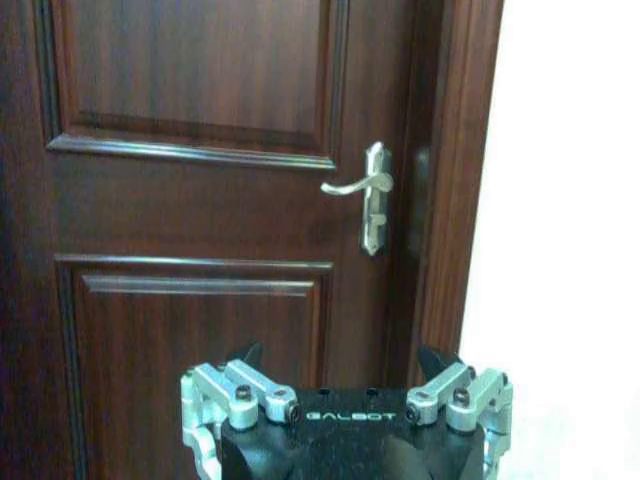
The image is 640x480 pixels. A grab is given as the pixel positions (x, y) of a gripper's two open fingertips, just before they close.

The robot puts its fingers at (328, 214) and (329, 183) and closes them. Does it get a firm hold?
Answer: No

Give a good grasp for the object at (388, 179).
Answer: [[353, 171], [353, 196]]

